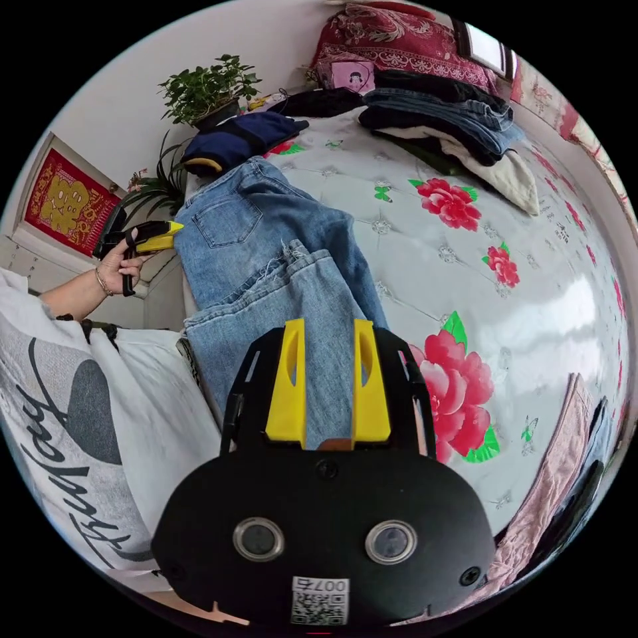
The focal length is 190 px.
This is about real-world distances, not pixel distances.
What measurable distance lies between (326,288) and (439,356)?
0.186 meters

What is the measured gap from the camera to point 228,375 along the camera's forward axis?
25.0cm

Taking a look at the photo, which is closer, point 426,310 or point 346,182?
point 426,310

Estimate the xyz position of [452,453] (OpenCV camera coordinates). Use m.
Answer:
(0.197, 0.187, 0.189)

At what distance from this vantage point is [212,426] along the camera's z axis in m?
0.251

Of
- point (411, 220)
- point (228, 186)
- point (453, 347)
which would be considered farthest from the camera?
point (228, 186)

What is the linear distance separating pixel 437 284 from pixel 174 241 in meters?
0.502

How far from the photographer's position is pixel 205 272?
29.8 cm

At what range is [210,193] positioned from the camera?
34.5cm

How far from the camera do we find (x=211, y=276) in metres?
0.298

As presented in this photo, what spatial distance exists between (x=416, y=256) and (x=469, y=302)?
112mm

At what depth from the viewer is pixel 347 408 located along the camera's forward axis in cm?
22.2

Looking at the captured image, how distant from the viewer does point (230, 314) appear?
27.4cm

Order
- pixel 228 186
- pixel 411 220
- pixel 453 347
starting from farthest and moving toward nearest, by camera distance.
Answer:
pixel 228 186, pixel 411 220, pixel 453 347

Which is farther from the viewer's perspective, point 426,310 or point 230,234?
point 230,234

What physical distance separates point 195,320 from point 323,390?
8.44 inches

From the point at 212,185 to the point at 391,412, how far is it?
55.5 centimetres

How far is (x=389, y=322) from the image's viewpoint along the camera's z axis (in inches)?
9.82

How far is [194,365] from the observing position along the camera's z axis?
27.8 centimetres

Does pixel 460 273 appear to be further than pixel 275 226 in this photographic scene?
No

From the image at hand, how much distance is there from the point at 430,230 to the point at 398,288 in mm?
136

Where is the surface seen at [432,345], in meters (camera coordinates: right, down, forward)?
(0.161, 0.029, 0.231)

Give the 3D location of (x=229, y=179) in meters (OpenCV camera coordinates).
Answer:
(-0.214, -0.351, 0.343)
